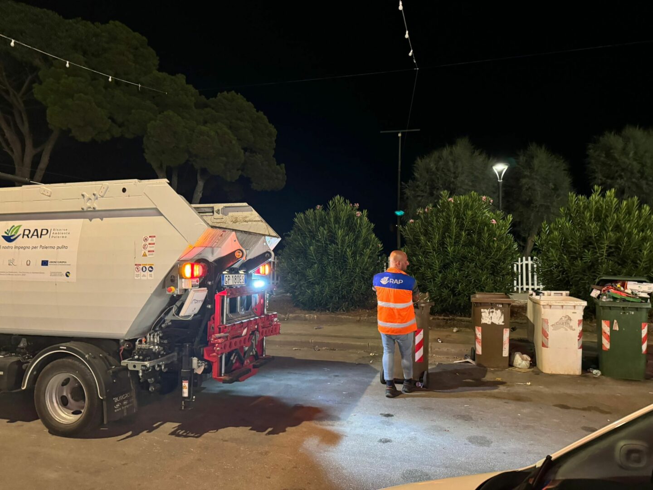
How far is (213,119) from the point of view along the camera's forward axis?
21891 mm

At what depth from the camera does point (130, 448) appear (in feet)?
14.5

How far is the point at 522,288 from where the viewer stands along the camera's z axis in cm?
1382

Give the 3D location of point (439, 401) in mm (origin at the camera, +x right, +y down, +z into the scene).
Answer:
(1416, 1955, 5789)

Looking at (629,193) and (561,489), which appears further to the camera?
(629,193)

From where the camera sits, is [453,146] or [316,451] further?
[453,146]

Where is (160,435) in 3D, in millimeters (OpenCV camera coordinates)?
(-1697, 1947, 4734)

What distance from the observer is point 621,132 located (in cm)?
2122

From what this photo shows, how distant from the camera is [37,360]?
4.89 m

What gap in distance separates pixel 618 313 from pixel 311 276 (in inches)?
287

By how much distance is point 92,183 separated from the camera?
5.11m

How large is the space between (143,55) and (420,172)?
1297cm

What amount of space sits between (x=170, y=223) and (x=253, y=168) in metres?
19.9

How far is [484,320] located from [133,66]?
1738 cm

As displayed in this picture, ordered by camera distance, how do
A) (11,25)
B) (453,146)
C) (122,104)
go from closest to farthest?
(11,25), (122,104), (453,146)

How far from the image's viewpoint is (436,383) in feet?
21.7

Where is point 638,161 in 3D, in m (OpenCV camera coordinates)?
(13.82, -3.69, 20.50)

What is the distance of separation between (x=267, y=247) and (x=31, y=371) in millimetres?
3066

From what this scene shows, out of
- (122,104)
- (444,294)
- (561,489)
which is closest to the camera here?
(561,489)

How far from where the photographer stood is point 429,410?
5.43m

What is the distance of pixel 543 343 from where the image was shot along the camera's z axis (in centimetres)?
700

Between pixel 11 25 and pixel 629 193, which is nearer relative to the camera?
pixel 11 25

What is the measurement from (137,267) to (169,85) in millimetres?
17073
